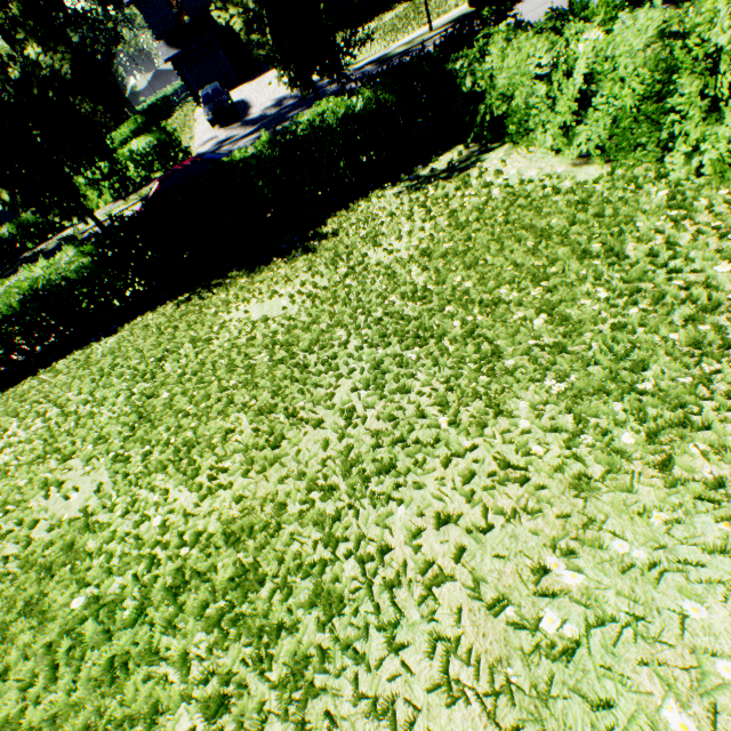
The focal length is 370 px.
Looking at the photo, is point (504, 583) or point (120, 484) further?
point (120, 484)

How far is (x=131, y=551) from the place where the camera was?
9.81 ft

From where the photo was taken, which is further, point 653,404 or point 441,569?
point 653,404

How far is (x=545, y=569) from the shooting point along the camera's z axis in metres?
1.61

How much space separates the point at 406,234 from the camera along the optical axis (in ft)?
18.5

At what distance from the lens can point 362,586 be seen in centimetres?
182

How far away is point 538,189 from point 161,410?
577cm

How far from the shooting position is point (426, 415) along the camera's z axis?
2.74 meters

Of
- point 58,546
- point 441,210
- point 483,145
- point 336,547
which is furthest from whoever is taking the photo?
point 483,145

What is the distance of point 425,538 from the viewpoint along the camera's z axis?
2053 millimetres

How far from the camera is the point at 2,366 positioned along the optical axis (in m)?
9.05

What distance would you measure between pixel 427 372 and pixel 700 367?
1787 mm

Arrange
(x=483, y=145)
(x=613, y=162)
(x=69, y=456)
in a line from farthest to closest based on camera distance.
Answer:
(x=483, y=145) > (x=69, y=456) > (x=613, y=162)

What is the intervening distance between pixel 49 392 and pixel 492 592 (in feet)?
29.0

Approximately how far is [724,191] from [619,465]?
3273mm

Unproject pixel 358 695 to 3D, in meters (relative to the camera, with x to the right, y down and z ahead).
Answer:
(-0.03, 1.42, 1.57)

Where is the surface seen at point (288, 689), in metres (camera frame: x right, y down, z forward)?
(-0.36, 1.50, 1.69)

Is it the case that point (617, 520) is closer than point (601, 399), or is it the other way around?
point (617, 520)

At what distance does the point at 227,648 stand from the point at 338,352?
2.76 m

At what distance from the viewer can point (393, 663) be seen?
167 centimetres

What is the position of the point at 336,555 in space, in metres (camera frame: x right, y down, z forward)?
(-0.16, 1.07, 2.06)

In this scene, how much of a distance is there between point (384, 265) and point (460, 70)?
486cm

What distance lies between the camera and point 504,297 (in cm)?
359
